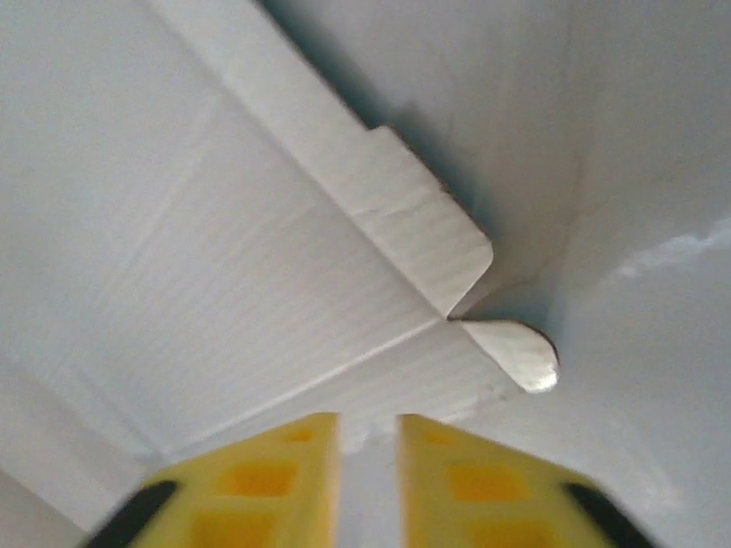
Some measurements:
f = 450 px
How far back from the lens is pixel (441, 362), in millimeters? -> Its depth is about 117 millimeters.
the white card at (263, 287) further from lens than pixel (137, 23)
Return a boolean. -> true
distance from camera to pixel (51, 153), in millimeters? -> About 133 millimeters from the camera.
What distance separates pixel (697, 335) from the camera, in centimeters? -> About 8.4 centimeters from the camera.
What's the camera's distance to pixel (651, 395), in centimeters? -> I'd estimate 9.6 centimeters.
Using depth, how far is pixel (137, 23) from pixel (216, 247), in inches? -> Around 2.2 inches.
